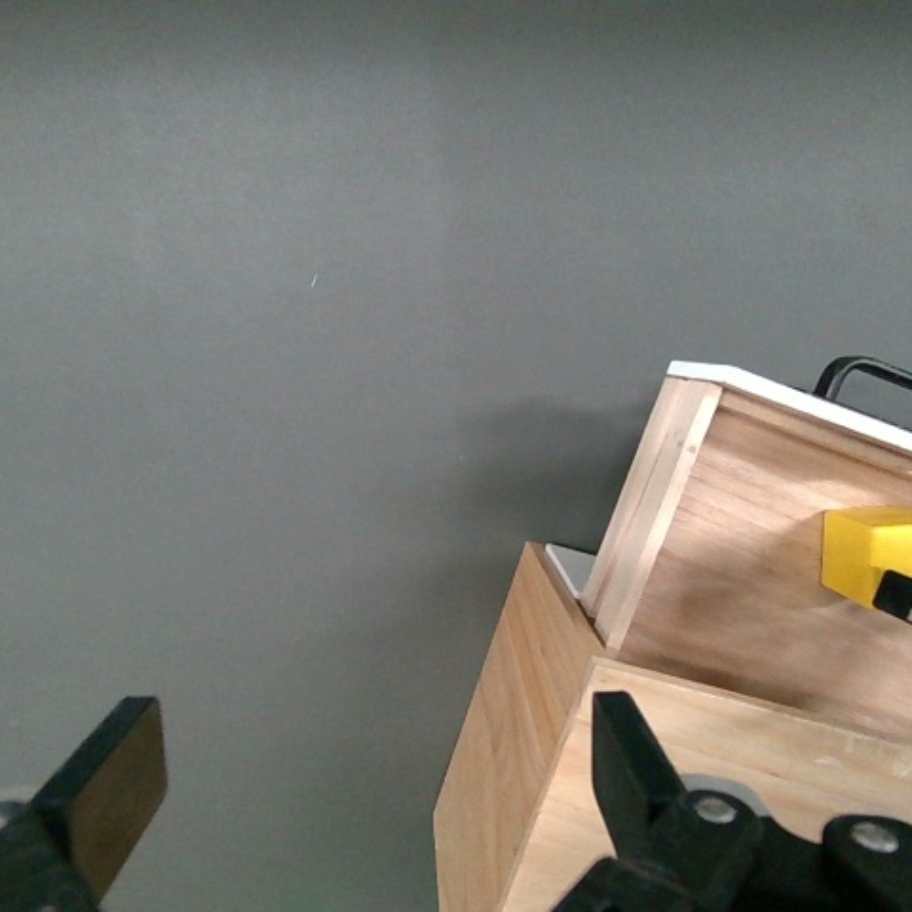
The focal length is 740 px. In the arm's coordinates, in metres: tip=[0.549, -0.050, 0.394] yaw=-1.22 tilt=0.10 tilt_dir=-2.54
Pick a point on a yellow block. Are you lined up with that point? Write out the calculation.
Yellow block: pixel (867, 540)
Going straight down, the gripper lands at: (401, 450)
Error right in the picture ≈ 0.264 m
Error up in the picture ≈ -0.032 m
Picture right, in the arm's axes = (cos(yaw), sin(yaw)) = (cos(-1.22), sin(-1.22)) = (0.344, -0.939)
Picture up, in the arm's axes = (-sin(yaw), cos(yaw)) = (0.939, 0.344)
Move = error right · picture right + error up · picture up = 0.264 · (0.344, -0.939) + (-0.032) · (0.939, 0.344) = (0.061, -0.259) m
Target = tip + move = (0.549, -0.050) + (0.061, -0.259) = (0.610, -0.309) m
Distance to move = √(0.061² + (-0.259)²) = 0.266 m
Lined up (within 0.02 m)? 0.266 ≥ 0.02, so no
